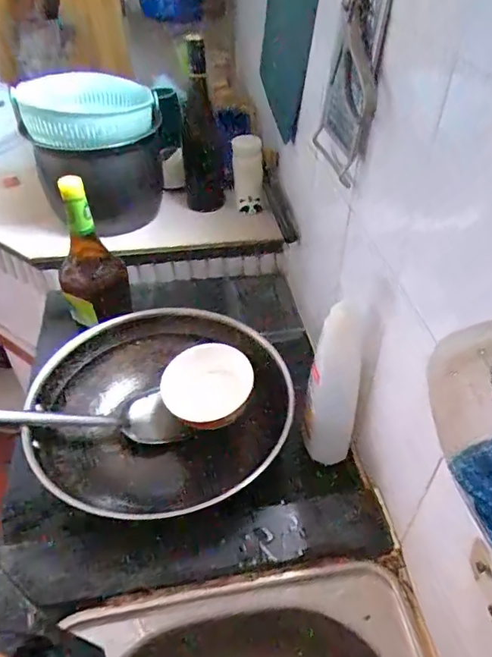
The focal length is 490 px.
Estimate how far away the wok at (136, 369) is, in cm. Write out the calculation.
Endpoints: (24, 406), (295, 406)
Actual size ≈ 35.3 cm
Size in the image = 295 - 24 = 271 px
Distance = focal length · actual size / size in the image = 490 · 35.3 / 271 = 63.8 cm
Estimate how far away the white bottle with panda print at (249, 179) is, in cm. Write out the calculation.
Endpoints: (246, 134), (250, 213)
Actual size ≈ 14.6 cm
Size in the image = √((250 - 246)² + (213 - 134)²) = 79 px
Distance = focal length · actual size / size in the image = 490 · 14.6 / 79 = 90.6 cm
